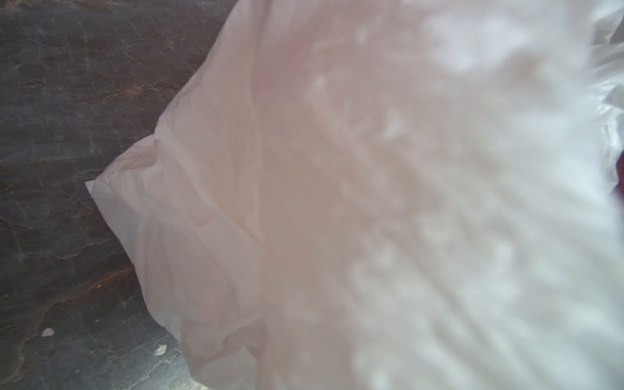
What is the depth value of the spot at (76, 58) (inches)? 8.7 inches.
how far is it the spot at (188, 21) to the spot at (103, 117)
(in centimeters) 16.5 centimeters.
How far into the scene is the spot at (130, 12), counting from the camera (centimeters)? 25.6 centimeters.
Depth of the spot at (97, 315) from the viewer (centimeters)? 18.3 centimeters.
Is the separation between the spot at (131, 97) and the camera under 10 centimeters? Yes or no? No.
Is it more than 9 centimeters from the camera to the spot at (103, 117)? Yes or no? Yes.
